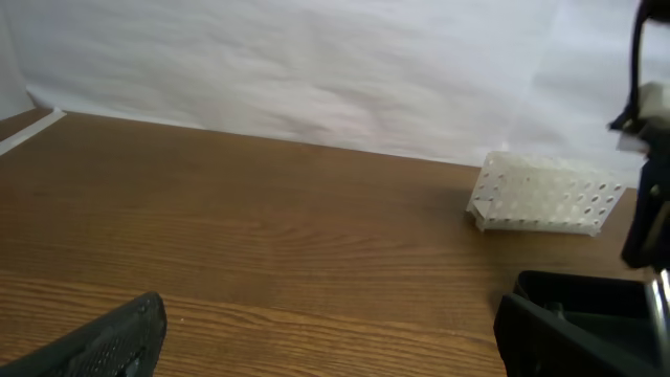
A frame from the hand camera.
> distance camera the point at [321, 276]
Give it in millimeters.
350 mm or so.
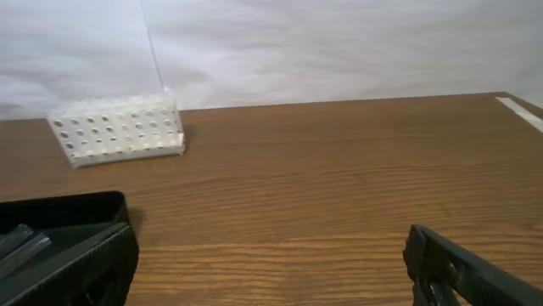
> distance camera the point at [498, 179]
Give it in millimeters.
381 mm or so.
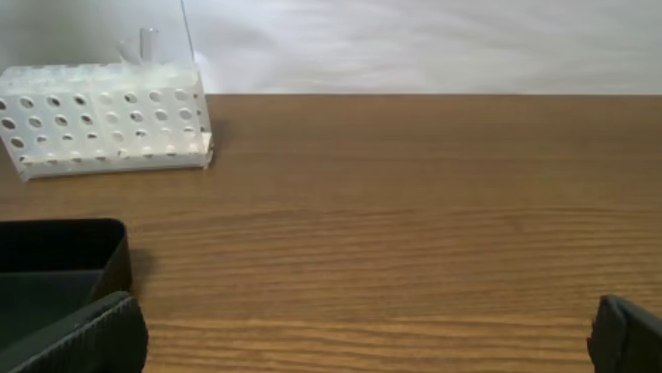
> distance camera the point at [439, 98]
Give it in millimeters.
610 mm or so.
